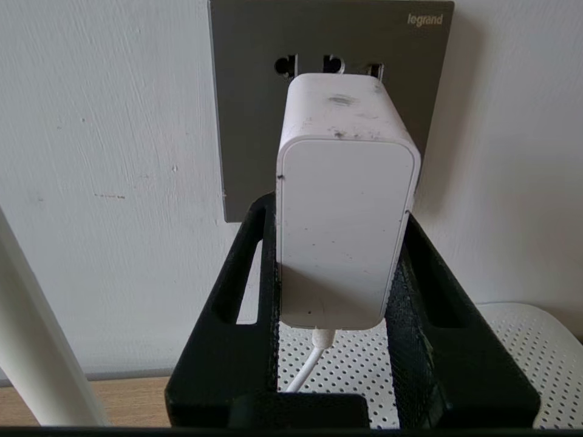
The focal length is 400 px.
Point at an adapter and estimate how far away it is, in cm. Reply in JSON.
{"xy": [344, 182], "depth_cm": 8.5}
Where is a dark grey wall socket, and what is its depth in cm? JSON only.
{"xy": [243, 122], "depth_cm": 15.6}
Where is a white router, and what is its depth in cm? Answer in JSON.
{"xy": [542, 357], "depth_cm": 21.2}
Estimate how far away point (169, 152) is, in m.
0.170
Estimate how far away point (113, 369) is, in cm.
23.9
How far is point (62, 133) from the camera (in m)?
0.161
